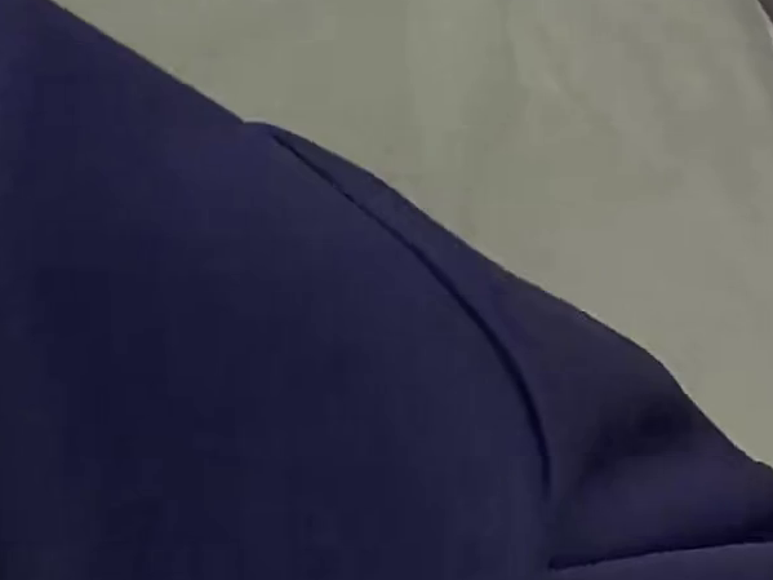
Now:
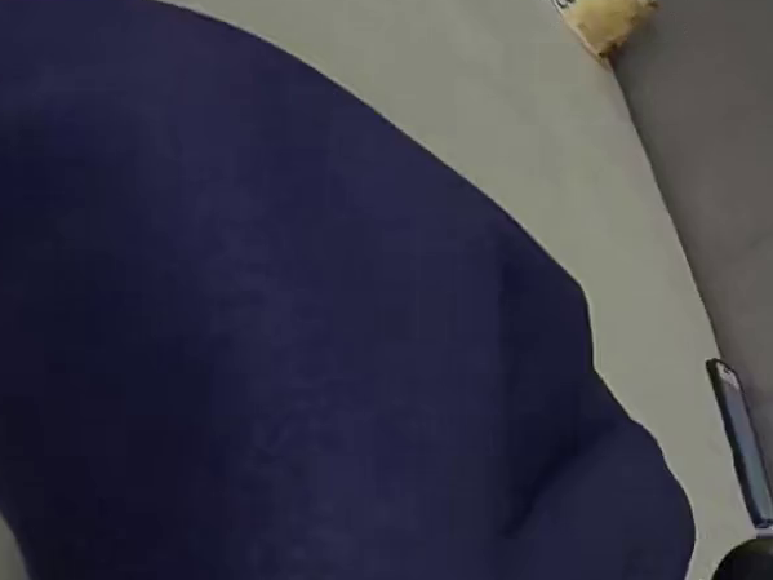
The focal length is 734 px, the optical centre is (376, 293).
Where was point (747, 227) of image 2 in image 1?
out of view
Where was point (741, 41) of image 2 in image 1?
out of view
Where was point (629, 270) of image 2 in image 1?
out of view
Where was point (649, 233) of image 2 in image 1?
out of view
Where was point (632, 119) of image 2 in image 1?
out of view
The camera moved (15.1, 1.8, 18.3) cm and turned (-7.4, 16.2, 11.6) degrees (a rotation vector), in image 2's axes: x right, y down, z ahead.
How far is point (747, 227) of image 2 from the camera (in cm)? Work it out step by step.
Same point in image 1: out of view, so can't triangulate
Depth by eye ≈ 73.5 cm
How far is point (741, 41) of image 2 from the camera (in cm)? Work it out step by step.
Same point in image 1: out of view, so can't triangulate
Depth by eye ≈ 79.6 cm
